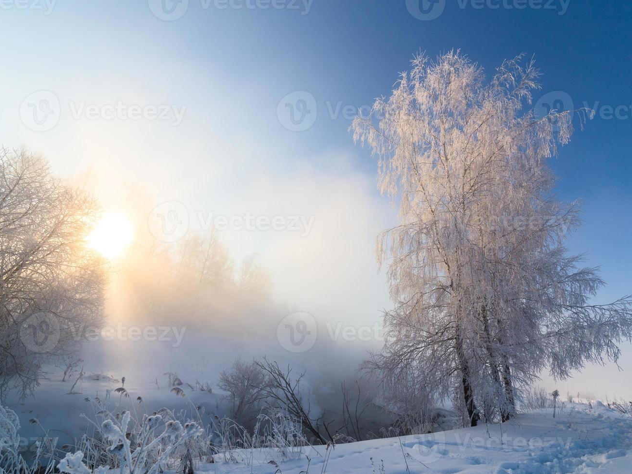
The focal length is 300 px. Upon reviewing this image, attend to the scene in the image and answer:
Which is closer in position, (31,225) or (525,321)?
(525,321)

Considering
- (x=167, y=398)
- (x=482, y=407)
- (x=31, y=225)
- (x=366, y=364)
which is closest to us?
(x=482, y=407)

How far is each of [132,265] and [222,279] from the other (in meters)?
10.4

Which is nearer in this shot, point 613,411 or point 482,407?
point 482,407

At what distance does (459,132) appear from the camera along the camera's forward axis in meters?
7.30

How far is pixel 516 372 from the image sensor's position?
562 cm

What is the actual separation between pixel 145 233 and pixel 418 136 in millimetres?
25224

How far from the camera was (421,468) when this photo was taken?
3.11 metres

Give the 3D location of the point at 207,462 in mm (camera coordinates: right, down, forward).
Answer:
(-1264, 2653, 3586)

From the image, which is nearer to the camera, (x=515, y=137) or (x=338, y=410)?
(x=515, y=137)

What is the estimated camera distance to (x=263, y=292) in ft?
137

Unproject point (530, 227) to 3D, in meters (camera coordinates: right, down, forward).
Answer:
(4.95, -0.22, 6.63)

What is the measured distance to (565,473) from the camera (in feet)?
10.4

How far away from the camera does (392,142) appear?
806 cm

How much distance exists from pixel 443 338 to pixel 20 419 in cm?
1241

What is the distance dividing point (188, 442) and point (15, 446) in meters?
1.68

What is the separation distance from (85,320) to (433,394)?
1290cm

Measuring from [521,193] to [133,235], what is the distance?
27.1 m

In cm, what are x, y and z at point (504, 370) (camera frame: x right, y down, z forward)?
(375, 264, 574)

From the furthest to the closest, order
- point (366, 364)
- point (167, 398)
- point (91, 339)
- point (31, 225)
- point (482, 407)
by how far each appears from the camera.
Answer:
1. point (91, 339)
2. point (167, 398)
3. point (31, 225)
4. point (366, 364)
5. point (482, 407)

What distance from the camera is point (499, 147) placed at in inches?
268

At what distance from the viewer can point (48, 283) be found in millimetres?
10523

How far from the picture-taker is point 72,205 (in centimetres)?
1114
